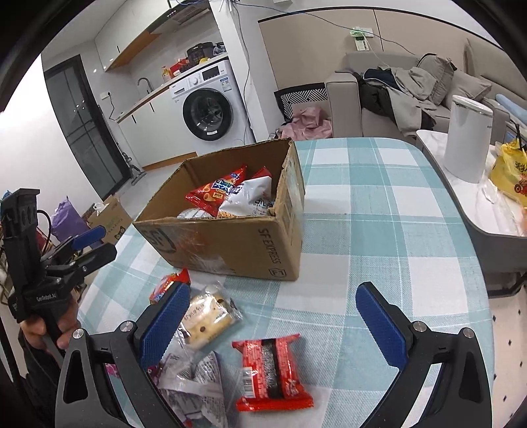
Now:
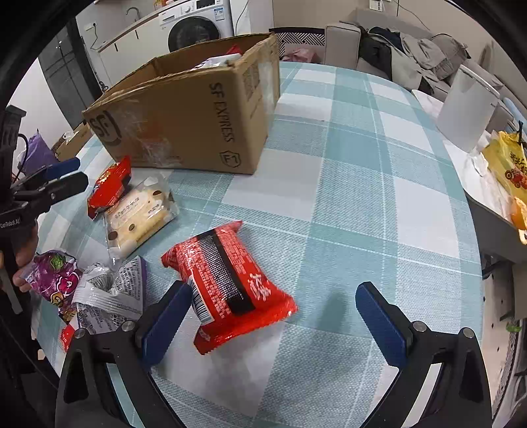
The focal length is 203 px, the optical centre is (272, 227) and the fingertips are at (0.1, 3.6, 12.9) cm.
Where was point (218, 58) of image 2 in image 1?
[253, 182]
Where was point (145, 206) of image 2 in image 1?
[212, 312]
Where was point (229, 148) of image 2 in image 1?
[276, 266]
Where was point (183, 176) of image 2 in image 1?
[237, 282]
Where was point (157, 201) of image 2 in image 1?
[222, 309]
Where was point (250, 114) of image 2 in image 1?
[290, 242]
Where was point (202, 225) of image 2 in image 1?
[262, 326]
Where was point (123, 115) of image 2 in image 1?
[177, 236]
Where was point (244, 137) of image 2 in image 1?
[288, 259]
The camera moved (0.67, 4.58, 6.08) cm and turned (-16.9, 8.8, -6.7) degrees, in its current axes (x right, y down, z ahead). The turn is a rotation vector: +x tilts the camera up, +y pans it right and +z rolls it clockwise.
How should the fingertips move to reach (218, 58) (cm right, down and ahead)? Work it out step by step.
Match in image 1: (253, 182)
Lens distortion: too large to triangulate
Depth: about 14.5 cm
Right of the camera: about -5.4 cm
Down from the camera: about -17.1 cm
From the fingertips = (right, down, depth) - fingertips = (-5.4, -17.1, 14.5) - (0.1, 3.6, 12.9) = (-5.5, -20.7, 1.6) cm
Between the fingers? no
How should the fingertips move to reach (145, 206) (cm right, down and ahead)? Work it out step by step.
Match in image 1: (212, 312)
Lens distortion: too large to triangulate
Depth: about 16.8 cm
Right of the camera: about -12.3 cm
Down from the camera: about -2.0 cm
From the fingertips = (right, down, depth) - fingertips = (-12.3, -2.0, 16.8) - (0.1, 3.6, 12.9) = (-12.4, -5.6, 3.9) cm
Between the fingers? no
